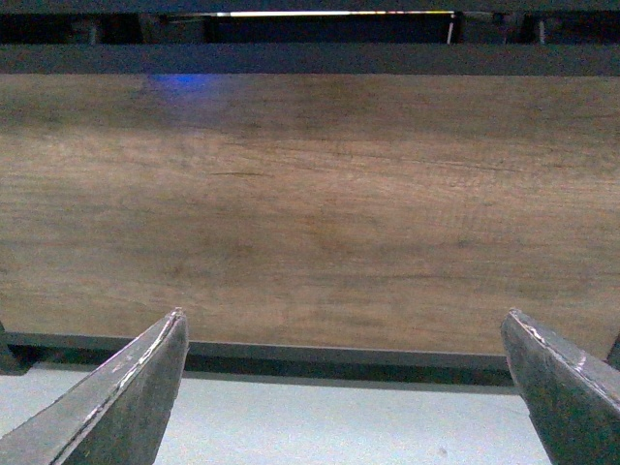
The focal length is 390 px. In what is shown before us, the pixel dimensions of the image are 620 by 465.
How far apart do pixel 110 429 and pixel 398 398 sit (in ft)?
2.038

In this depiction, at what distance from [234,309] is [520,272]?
0.406 metres

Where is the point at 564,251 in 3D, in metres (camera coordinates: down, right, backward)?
(0.018, 0.324, -0.487)

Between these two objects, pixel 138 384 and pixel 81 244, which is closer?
pixel 138 384

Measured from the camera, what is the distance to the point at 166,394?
0.088 meters

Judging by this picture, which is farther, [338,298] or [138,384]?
[338,298]

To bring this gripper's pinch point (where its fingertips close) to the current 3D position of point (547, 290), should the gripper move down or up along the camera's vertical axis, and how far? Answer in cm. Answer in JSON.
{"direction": "down", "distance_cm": 5.0}

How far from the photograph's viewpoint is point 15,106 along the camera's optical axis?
440 mm

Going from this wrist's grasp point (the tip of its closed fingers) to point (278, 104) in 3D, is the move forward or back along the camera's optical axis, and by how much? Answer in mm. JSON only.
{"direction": "forward", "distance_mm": 322}

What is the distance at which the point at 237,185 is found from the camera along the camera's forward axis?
0.473 m

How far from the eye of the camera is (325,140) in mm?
438

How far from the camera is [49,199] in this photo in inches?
19.54

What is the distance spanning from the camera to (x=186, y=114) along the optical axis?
0.435 meters

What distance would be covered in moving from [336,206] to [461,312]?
0.249 m

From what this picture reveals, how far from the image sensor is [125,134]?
0.450 meters

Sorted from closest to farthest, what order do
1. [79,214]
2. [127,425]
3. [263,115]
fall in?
[127,425] < [263,115] < [79,214]

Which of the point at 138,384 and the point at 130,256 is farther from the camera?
the point at 130,256

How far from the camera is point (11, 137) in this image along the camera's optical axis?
0.459 metres

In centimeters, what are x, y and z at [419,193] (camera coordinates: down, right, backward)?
(-5.3, 13.2, -46.3)

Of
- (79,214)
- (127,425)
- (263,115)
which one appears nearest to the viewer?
(127,425)

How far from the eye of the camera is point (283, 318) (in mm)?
590

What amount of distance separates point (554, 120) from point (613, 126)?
63 millimetres

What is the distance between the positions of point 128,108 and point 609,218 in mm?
582

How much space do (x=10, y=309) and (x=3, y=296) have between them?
0.086 feet

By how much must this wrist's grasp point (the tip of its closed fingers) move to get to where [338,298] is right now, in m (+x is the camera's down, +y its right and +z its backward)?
(0.067, 0.033, -0.457)

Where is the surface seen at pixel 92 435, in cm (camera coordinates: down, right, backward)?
(3.3, -3.7, -6.4)

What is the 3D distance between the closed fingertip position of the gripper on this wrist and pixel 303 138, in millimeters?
365
